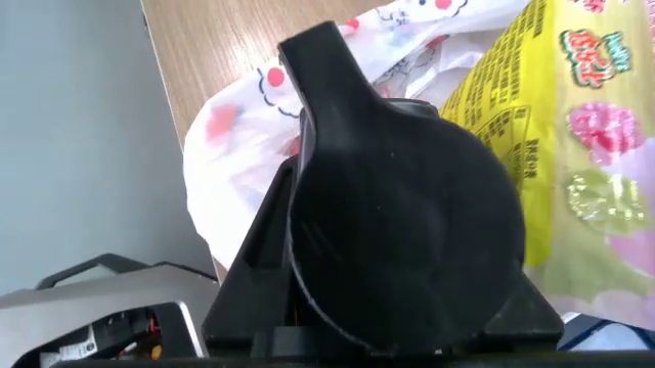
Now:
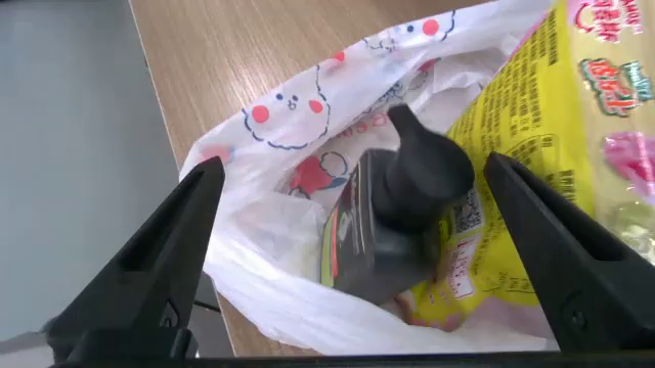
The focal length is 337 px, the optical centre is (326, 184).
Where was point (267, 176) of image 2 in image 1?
[271, 142]
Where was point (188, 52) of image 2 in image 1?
[189, 12]
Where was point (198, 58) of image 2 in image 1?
[199, 19]
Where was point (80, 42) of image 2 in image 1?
out of view
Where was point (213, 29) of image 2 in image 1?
out of view
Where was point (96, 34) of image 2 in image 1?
out of view
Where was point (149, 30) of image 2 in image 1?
out of view
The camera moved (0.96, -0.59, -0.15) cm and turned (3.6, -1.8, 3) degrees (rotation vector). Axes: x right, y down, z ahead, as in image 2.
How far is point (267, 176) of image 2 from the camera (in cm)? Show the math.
Same point in image 1: (271, 142)
Lens distortion: small
Without the rotation = (271, 142) rotated by (-3.6, 1.8, -3) degrees = (281, 166)
Shift in x = 281 - 267 = 14 px
Pixels from centre = 281 - 326 = -45 px
Depth = (focal length * move right - pixels from centre * move ahead) / shift = (337 * 0.96 - (-45) * (-0.15)) / 14 = (323.52 - 6.75) / 14 = 316.77 / 14 = 22.6 cm
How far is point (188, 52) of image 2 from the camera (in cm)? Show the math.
Same point in image 1: (189, 12)
Lens distortion: small
Without the rotation = (189, 12) rotated by (-3.6, 1.8, -3) degrees = (197, 47)
Shift in x = 197 - 188 = 9 px, too small to triangulate
Depth ≈ 35.7 cm
